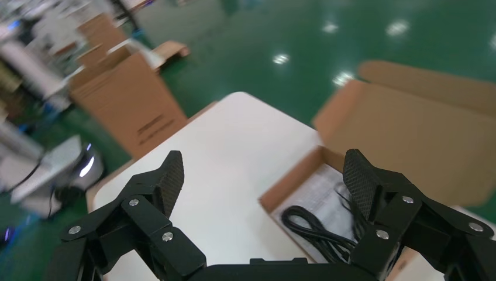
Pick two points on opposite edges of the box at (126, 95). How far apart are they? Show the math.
Real size ≈ 39.3 cm
Edges: (97, 119), (154, 73)
Size in pixels = √((154 - 97)² + (119 - 73)²) = 73 px
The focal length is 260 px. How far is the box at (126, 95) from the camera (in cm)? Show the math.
Distance = focal length · real size / size in pixels = 260 · 39.3 / 73 = 140.0 cm
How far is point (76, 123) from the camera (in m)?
3.308
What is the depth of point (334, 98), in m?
0.541
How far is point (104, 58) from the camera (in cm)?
135.2
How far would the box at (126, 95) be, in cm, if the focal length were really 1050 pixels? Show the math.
Distance = focal length · real size / size in pixels = 1050 · 39.3 / 73 = 565.3 cm
